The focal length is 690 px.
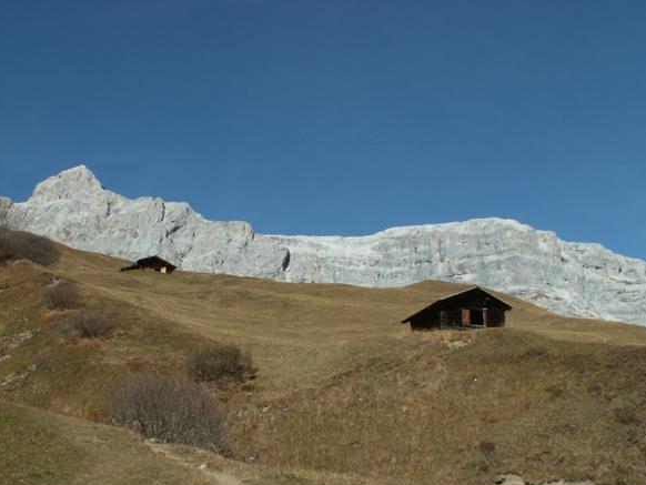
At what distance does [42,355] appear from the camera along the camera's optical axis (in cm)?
5395

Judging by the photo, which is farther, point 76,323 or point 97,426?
point 76,323

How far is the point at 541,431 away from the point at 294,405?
16.9m

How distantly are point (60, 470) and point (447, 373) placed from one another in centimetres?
3020

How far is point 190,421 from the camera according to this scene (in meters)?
35.0

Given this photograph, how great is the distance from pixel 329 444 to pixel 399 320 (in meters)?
39.5

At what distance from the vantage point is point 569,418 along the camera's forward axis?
3623cm

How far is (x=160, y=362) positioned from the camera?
2082 inches

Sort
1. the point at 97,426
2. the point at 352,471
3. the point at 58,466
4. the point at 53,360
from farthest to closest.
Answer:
the point at 53,360, the point at 352,471, the point at 97,426, the point at 58,466

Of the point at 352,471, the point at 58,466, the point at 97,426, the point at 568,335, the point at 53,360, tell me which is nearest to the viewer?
the point at 58,466

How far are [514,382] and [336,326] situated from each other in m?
33.7

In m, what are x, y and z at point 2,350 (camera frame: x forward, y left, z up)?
(55.77, 25.64, -8.64)

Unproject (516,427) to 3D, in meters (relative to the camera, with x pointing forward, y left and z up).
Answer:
(37.04, -10.44, -10.00)

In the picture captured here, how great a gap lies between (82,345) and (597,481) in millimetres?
40119

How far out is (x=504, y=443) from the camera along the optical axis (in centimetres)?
3543

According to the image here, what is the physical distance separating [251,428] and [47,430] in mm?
18607

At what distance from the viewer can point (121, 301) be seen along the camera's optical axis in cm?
6697

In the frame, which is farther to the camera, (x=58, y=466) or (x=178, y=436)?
(x=178, y=436)

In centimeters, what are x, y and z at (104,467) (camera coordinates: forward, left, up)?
(2355, 740, -766)

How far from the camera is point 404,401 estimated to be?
4438 centimetres

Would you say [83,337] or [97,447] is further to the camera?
[83,337]

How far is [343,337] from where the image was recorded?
67.3 meters

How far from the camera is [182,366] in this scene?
52.0 m
